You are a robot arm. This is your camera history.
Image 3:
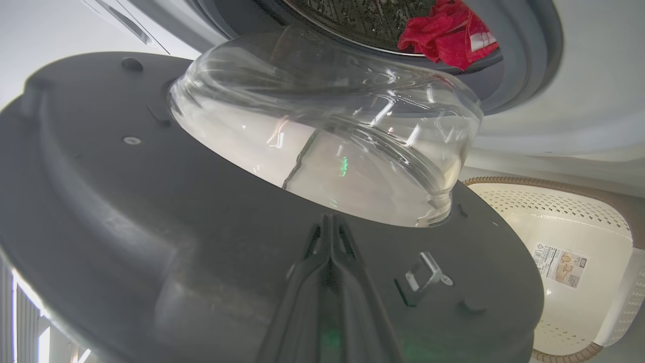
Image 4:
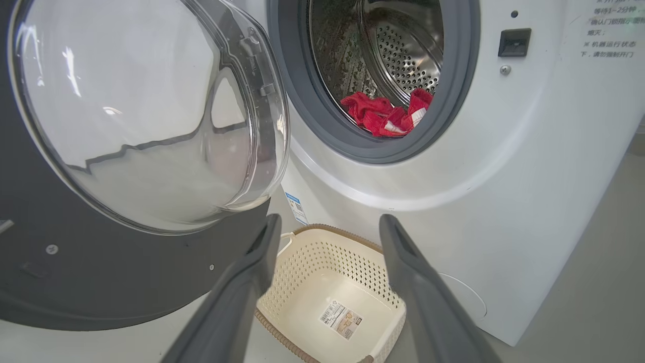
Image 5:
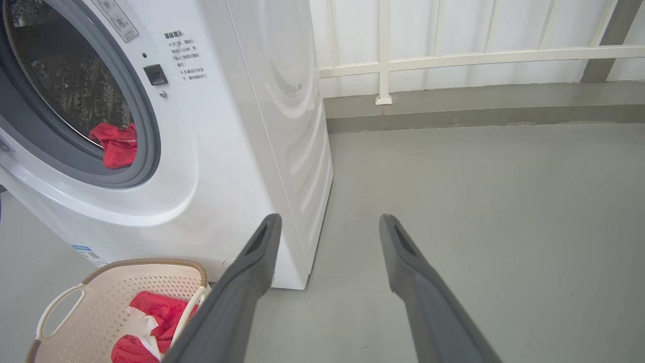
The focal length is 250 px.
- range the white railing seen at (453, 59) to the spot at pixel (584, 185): 0.570m
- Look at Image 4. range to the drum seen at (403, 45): 0.568m
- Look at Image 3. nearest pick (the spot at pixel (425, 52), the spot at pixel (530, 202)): the spot at pixel (425, 52)
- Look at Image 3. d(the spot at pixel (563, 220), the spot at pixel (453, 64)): 0.347m
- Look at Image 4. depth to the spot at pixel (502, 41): 0.198m
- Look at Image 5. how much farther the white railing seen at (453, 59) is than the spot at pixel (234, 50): 0.620m
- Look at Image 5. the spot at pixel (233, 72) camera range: 0.255m
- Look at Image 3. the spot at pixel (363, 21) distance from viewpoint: 0.372m
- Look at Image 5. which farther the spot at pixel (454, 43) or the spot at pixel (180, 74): the spot at pixel (454, 43)
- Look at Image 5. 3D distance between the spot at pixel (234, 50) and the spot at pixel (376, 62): 0.784m
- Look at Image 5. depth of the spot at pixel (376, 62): 0.915m
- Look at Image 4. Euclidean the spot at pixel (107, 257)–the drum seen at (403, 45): 0.648m
